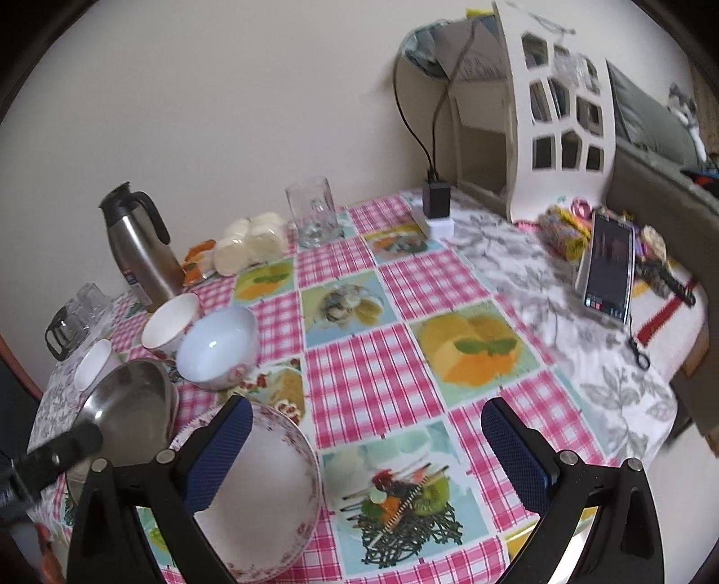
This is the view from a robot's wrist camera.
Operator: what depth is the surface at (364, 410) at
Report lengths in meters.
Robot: 0.254 meters.
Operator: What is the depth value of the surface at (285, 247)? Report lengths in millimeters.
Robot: 490 millimeters.
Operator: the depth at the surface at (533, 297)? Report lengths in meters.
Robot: 0.313 meters.
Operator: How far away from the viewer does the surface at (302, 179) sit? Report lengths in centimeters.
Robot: 58.9 centimeters.
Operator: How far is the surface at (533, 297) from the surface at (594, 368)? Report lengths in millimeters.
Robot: 127 millimeters.
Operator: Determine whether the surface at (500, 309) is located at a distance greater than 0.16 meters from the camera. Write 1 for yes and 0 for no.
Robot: 1
